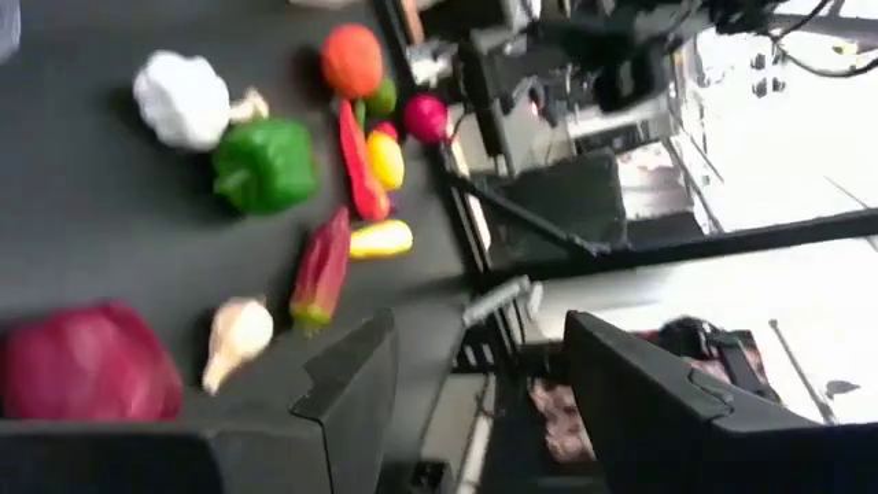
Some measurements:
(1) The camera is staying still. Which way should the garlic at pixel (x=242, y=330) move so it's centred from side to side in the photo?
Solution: right
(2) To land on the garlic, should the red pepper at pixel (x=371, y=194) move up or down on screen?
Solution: down
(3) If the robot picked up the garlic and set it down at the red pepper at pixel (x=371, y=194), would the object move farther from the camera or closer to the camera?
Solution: farther
